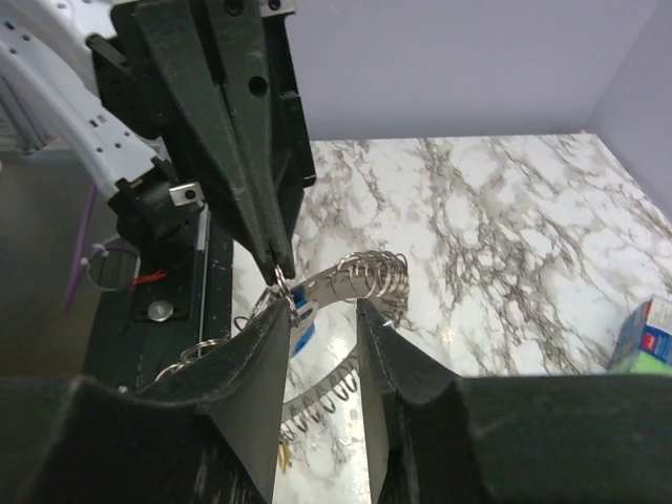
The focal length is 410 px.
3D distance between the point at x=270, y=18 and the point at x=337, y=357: 38 cm
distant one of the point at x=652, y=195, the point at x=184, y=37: the point at x=652, y=195
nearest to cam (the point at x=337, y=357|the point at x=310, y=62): the point at x=337, y=357
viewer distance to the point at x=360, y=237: 61 cm
